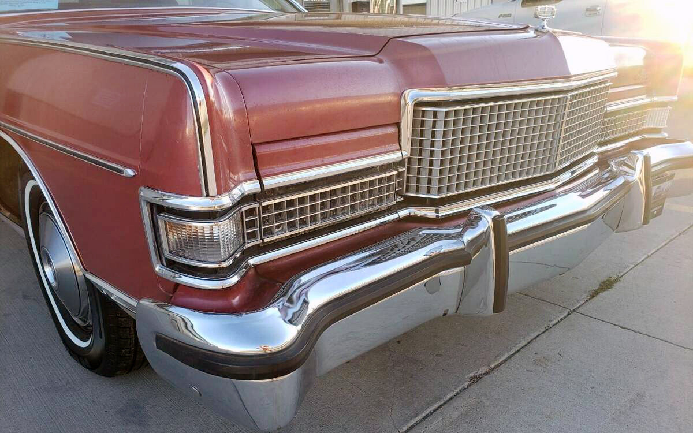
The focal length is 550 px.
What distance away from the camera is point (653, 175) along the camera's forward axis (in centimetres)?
255

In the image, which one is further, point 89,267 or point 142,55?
point 89,267

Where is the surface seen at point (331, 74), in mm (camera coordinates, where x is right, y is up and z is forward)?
(-43, 397, 1526)

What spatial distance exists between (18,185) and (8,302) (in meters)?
0.61

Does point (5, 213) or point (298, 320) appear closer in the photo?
point (298, 320)

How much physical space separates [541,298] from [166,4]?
7.79 ft

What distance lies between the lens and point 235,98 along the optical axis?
1.33 meters

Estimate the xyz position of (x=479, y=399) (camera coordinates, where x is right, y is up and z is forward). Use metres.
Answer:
(0.50, -0.68, 2.04)

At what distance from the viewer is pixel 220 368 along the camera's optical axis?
129 centimetres

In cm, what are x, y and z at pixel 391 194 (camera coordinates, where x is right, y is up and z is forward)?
(15, 7, 176)

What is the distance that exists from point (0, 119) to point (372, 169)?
155 centimetres

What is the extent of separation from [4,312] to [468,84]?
7.74 ft

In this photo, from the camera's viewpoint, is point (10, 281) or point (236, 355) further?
point (10, 281)

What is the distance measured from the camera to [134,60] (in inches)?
57.5

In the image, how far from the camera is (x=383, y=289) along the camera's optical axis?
1.49m

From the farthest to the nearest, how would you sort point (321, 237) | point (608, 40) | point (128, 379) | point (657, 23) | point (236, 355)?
point (657, 23)
point (608, 40)
point (128, 379)
point (321, 237)
point (236, 355)

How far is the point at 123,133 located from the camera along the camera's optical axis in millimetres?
1445

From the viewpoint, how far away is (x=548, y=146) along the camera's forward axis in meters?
2.14

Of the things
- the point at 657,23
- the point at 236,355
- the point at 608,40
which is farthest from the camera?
the point at 657,23

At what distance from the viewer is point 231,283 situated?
1.40 meters

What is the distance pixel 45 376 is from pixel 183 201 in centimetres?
136

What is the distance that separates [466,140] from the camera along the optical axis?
1844mm

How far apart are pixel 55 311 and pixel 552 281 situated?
2.42 meters
